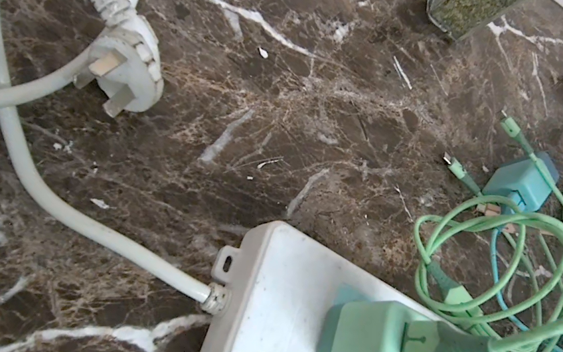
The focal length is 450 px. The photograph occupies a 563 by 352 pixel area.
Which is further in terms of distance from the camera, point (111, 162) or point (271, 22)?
point (271, 22)

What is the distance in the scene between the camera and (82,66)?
0.196 m

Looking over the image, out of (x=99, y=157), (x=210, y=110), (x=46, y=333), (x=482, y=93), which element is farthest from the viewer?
(x=482, y=93)

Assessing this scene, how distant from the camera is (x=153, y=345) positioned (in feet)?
0.646

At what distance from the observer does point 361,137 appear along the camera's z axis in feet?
0.942

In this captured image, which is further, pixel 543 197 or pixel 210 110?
pixel 543 197

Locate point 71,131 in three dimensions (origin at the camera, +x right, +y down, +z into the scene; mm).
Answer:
(-89, -18, 200)

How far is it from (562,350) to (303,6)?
304 millimetres

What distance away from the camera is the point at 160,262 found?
0.190m

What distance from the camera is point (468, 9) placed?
338mm

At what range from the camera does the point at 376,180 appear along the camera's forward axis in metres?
0.285

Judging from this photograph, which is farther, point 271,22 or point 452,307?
point 271,22

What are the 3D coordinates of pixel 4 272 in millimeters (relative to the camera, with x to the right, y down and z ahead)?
(-102, 33, 178)

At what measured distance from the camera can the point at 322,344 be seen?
0.198 metres

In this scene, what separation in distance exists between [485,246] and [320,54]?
0.184 m

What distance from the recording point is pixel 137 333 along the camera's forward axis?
0.195m

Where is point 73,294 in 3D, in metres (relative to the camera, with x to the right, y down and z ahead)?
(-0.081, 0.043, 0.187)

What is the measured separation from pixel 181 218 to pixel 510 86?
0.338 meters

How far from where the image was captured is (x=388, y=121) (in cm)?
30.4

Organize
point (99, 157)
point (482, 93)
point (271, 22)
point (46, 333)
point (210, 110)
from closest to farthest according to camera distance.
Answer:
point (46, 333), point (99, 157), point (210, 110), point (271, 22), point (482, 93)

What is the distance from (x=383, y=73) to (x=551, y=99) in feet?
0.796

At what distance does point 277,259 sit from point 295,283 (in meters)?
0.013

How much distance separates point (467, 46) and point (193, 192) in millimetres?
285
